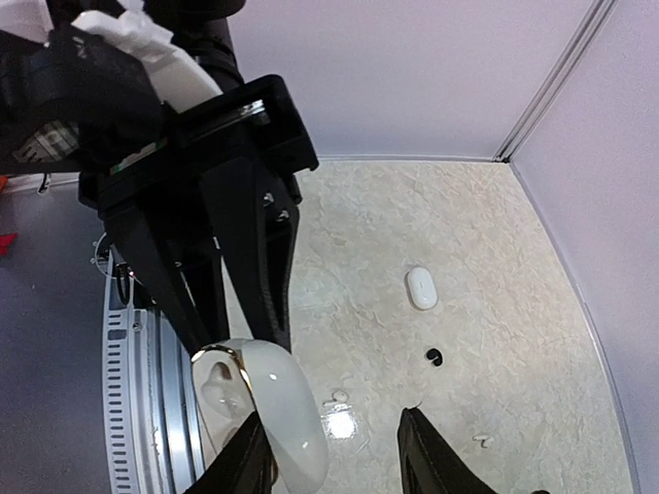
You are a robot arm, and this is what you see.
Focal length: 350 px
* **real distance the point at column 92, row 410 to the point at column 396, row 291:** 18.5 inches.
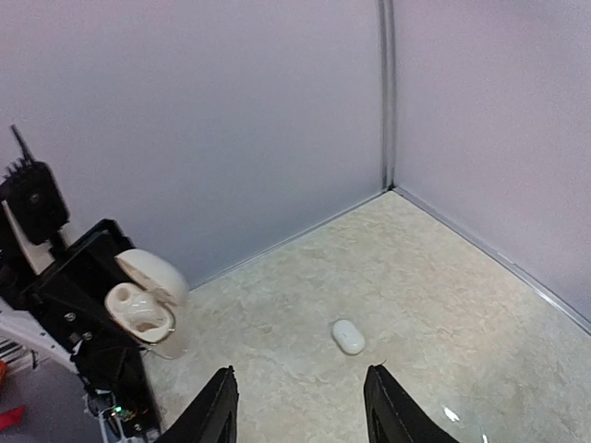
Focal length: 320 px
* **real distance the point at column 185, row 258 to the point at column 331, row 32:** 22.5 inches.
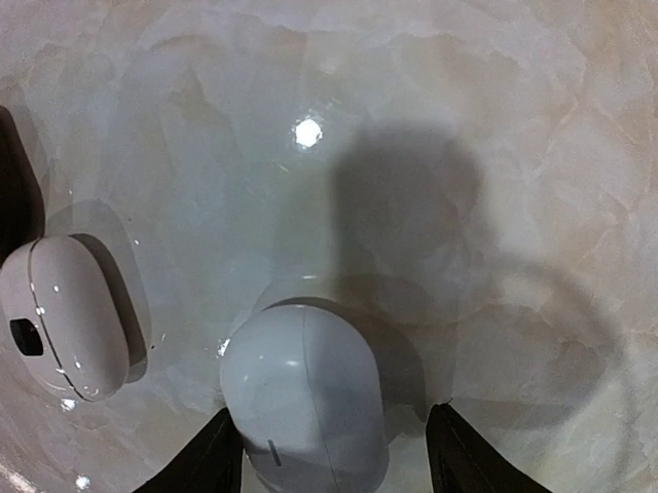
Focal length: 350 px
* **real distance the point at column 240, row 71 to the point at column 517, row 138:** 2.9 inches.
